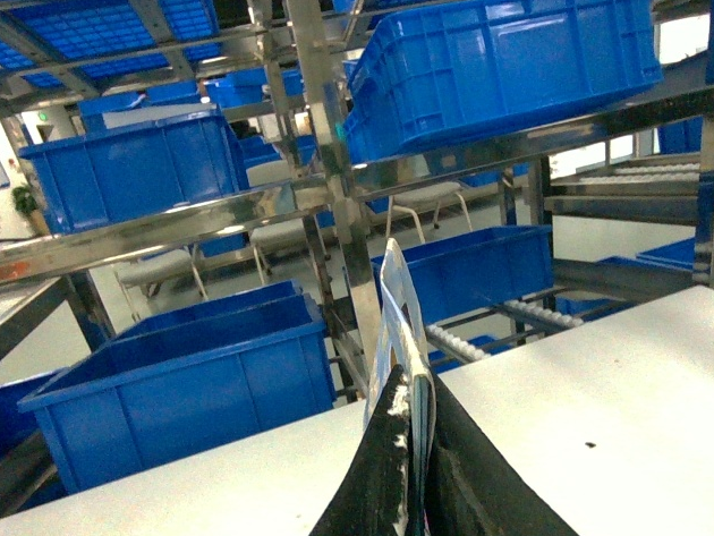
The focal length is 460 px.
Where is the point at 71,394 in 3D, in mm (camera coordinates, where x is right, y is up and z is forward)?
(-433, -193, 694)

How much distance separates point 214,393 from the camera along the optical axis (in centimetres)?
73.8

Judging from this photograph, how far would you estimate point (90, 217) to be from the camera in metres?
0.841

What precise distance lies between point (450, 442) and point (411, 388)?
0.013m

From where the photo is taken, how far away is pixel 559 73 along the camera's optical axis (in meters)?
0.644

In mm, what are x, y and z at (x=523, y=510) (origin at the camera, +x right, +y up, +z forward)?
(23, -33, 61)

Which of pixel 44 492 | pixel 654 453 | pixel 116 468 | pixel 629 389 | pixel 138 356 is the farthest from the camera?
pixel 138 356

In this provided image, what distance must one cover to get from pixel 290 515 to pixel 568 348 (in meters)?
0.487

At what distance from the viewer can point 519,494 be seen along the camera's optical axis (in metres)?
0.063

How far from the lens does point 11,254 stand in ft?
1.927

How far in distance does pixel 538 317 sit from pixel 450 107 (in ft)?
2.080

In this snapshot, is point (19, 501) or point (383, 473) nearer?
point (383, 473)

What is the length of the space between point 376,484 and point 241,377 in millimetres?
718

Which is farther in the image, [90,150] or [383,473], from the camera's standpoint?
[90,150]

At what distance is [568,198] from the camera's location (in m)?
1.313

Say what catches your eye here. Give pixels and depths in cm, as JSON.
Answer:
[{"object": "conveyor", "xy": [528, 315], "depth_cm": 110.2}]

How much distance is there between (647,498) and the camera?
0.454 meters

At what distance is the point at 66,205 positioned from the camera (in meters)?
0.834
